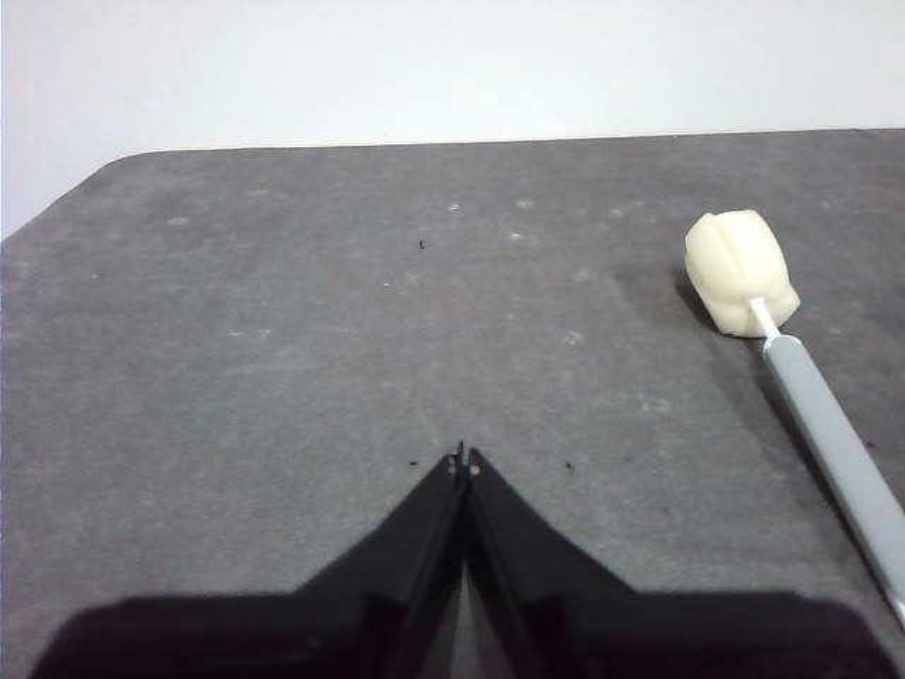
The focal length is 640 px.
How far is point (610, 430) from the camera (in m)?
0.316
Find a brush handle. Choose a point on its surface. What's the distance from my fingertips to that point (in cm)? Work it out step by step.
Where the fingertips would meet: at (462, 470), depth ~ 13.3 cm
Brush handle: at (874, 515), depth ~ 25.2 cm
Forward = object depth - fingertip depth = 25.2 - 13.3 = 11.9 cm
Right of the fingertips ~ 16.1 cm
Down from the fingertips ~ 4.2 cm
Straight-line distance = sqrt(forward**2 + right**2 + down**2) = sqrt(11.9**2 + 16.1**2 + 4.2**2) = 20.5 cm
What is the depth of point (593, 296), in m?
0.429
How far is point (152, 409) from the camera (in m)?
0.334
